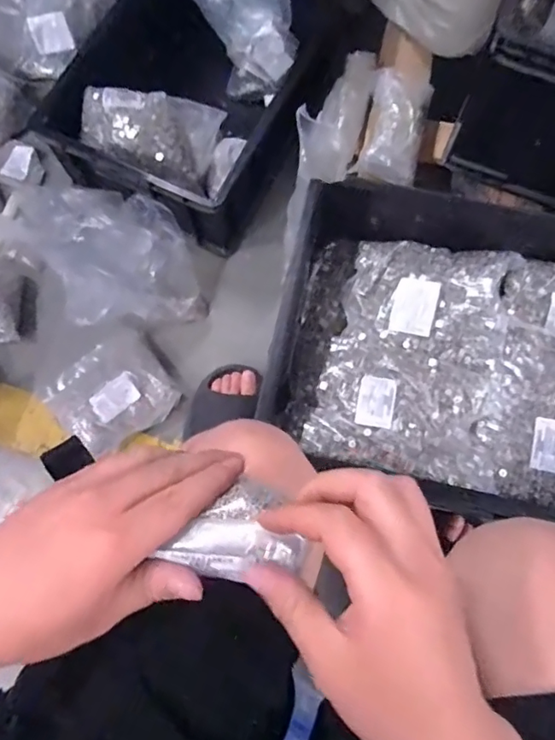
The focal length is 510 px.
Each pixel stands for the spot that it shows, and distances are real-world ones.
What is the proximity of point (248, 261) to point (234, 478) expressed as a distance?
0.605 m

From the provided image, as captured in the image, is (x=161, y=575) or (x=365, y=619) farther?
(x=161, y=575)

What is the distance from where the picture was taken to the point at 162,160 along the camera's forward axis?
856 millimetres

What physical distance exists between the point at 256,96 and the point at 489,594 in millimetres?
964

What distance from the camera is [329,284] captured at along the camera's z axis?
0.693m

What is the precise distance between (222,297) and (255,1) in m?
0.544

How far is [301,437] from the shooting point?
583 millimetres

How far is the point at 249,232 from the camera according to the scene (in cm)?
90.1

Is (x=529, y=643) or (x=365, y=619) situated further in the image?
(x=529, y=643)

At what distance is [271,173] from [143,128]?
8.77 inches

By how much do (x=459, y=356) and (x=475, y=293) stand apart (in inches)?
3.42

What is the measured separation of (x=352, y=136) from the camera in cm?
81.7

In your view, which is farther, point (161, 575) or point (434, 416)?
point (434, 416)

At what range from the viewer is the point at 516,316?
650 millimetres

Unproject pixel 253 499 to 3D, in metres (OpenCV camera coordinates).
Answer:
(-0.014, 0.075, 0.295)

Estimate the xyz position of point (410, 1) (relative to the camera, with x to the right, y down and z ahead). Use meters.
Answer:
(0.207, -0.576, 0.793)

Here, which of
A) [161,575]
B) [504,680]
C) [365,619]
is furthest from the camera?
[504,680]

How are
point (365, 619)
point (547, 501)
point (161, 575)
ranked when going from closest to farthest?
1. point (365, 619)
2. point (161, 575)
3. point (547, 501)

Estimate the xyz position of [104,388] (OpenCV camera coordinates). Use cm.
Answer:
(-27.8, 3.0, 81.6)

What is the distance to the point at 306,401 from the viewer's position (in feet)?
2.013

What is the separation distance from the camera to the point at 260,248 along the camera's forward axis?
2.798ft

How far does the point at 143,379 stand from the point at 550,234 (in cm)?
62.0

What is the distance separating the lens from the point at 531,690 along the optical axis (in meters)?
0.305
